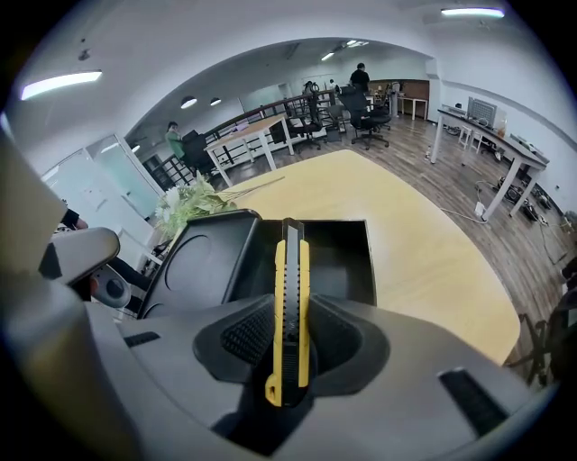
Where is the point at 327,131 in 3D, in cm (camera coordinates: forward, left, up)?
(230.6, -69.1, 191.0)

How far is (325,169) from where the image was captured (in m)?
0.333

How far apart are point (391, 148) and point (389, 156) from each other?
15.11 inches

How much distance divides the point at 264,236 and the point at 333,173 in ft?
0.806

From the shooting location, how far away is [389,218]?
191 mm

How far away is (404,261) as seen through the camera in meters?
0.145

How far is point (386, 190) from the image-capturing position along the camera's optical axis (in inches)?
9.09

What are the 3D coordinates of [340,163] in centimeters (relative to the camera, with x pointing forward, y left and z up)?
(34.0, -13.0, 17.9)

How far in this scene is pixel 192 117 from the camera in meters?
3.467

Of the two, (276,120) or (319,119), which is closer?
(276,120)

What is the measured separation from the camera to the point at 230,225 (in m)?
0.158

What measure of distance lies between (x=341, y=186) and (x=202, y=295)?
292mm

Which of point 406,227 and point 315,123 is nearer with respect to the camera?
point 406,227

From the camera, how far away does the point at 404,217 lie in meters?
0.184

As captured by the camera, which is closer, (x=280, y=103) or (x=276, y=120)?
(x=276, y=120)

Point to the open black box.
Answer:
(338, 262)

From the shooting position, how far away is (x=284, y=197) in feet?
0.963

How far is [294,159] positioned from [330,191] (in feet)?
7.300
